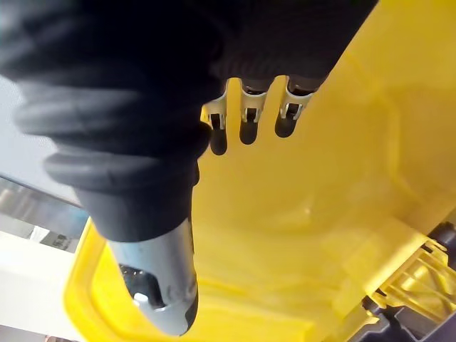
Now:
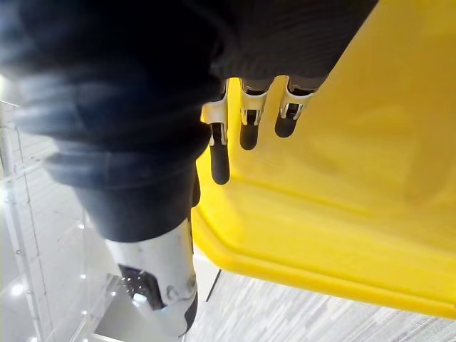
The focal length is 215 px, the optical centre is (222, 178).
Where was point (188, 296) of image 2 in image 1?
on the gripper
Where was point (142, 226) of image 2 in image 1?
on the gripper
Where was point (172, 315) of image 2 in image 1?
on the gripper
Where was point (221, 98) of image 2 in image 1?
on the gripper
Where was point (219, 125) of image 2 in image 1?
on the gripper
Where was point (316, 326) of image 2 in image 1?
out of view
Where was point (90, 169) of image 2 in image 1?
on the gripper
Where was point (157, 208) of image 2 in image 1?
on the gripper
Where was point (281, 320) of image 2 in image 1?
out of view
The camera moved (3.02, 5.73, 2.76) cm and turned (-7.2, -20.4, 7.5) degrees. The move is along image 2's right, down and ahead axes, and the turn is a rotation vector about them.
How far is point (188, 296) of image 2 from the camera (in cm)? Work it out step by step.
Same point in image 1: it moves with the camera, so can't triangulate
Depth by eye ≈ 7.2 cm
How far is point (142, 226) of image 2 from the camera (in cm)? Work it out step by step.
Same point in image 1: it moves with the camera, so can't triangulate
Depth by eye ≈ 5.6 cm
